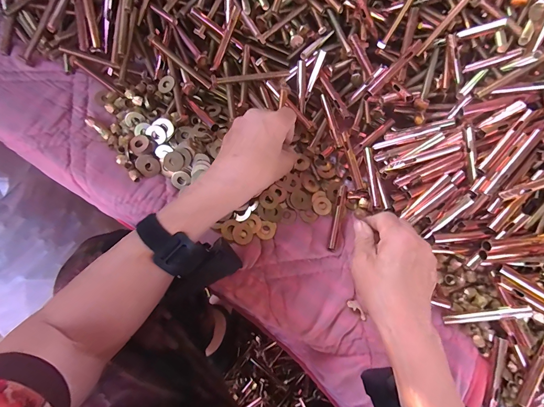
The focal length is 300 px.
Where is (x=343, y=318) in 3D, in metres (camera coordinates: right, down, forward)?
(0.081, 0.132, 0.343)

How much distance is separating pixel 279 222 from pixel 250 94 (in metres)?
0.175

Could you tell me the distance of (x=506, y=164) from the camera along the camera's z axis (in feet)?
1.092

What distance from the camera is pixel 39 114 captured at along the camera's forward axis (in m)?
0.371

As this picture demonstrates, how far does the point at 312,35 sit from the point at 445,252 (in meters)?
0.329

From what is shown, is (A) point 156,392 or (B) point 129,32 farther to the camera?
(B) point 129,32

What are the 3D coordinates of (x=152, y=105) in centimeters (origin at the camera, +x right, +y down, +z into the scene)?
(-15.9, -13.0, 39.6)

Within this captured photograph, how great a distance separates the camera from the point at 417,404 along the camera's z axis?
23.0 centimetres

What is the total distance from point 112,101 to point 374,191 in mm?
360

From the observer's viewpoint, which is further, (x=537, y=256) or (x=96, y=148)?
(x=96, y=148)

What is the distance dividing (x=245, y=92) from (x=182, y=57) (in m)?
0.111

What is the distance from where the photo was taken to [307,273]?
0.354 meters

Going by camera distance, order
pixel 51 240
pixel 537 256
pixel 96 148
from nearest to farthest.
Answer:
pixel 537 256 < pixel 96 148 < pixel 51 240

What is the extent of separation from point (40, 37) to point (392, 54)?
461mm

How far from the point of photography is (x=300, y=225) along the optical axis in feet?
1.236

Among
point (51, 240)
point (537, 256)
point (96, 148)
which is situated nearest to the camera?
point (537, 256)

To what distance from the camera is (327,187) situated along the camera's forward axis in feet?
1.299

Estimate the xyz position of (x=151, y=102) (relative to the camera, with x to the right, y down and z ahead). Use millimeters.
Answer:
(-160, -134, 397)

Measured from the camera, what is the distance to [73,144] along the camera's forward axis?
1.222ft

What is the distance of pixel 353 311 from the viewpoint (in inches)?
13.65

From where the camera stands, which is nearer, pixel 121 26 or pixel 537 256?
pixel 537 256

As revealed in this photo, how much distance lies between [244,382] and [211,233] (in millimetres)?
465

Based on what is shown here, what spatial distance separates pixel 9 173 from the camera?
51.1 cm
